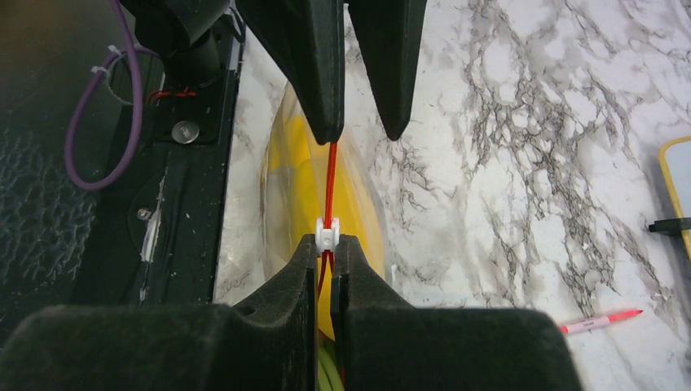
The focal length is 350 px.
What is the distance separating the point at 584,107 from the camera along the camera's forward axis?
472mm

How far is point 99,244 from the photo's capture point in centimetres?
34.0

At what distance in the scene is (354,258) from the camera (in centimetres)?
11.1

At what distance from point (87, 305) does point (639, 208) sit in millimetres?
600

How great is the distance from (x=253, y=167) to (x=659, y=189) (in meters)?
0.492

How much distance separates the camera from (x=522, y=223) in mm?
395

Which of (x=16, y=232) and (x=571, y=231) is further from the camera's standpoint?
(x=571, y=231)

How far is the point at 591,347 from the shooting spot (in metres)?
0.349

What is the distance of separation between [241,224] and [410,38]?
29.4 cm

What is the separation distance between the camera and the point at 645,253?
1.296 ft

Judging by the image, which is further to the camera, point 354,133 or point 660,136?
point 660,136

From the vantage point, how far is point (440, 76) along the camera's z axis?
18.46 inches

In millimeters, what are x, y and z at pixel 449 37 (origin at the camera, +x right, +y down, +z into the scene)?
(144, -229, 500)

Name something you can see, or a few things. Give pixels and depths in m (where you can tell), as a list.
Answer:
- white slider [325,235]: 0.134 m
- zipper [330,187]

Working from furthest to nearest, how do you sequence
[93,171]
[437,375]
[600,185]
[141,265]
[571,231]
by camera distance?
1. [600,185]
2. [571,231]
3. [93,171]
4. [141,265]
5. [437,375]

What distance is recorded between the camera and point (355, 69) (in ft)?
1.508

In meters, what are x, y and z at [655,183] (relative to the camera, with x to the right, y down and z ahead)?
(0.383, -0.018, 0.434)

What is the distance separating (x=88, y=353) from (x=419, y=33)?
118 mm
